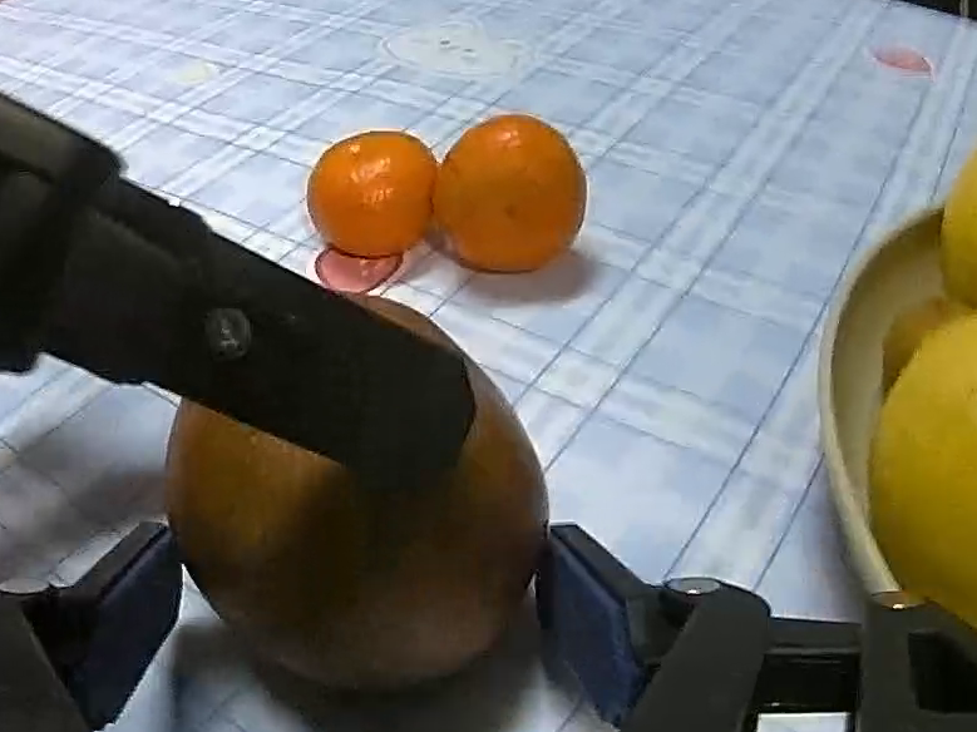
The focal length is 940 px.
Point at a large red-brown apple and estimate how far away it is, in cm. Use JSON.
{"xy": [311, 590], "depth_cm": 11.5}
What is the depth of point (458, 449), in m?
0.114
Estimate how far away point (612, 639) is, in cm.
10.1
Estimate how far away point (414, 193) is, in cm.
23.7
